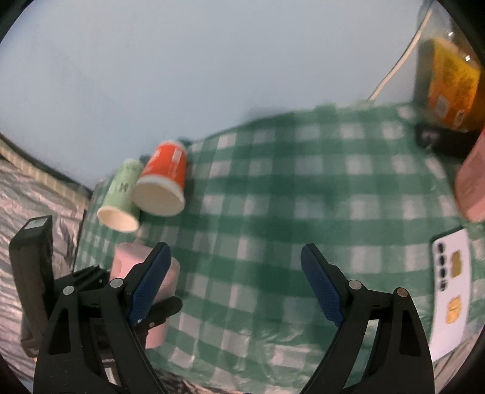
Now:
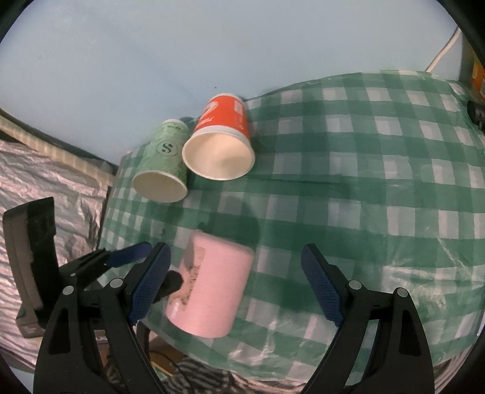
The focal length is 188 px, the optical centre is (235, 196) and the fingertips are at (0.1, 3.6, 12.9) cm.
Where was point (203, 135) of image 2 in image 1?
[144, 183]
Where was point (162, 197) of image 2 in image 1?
[122, 226]
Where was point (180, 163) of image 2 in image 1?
[132, 201]
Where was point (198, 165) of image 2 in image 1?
[144, 204]
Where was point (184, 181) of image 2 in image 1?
[137, 215]
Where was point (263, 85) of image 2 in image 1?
[207, 128]
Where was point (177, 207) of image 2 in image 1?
[133, 235]
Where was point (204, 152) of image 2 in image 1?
[147, 195]
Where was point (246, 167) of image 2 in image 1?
[179, 208]
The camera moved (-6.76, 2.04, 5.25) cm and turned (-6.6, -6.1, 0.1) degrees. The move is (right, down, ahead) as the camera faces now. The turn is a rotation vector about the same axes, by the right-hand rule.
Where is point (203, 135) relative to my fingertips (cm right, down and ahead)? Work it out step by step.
Same point in image 1: (144, 183)
Lens distortion: too large to triangulate
Depth ≈ 22.1 cm
Right of the camera ≈ -4.0 cm
Down from the camera ≈ -7.5 cm
From the fingertips = (right, down, depth) - fingertips = (-4.0, -7.5, 22.1) - (0.1, 3.6, 12.9) = (-4.1, -11.1, 9.2) cm
Would the fingertips close on that exact spot? no
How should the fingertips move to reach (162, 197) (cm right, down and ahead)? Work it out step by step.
Same point in image 1: (122, 226)
Lens distortion: too large to triangulate
Depth ≈ 29.9 cm
Right of the camera ≈ -12.3 cm
Down from the camera ≈ 0.2 cm
From the fingertips = (right, down, depth) - fingertips = (-12.3, 0.2, 29.9) - (0.1, 3.6, 12.9) = (-12.4, -3.4, 17.0) cm
Would the fingertips close on that exact spot? no
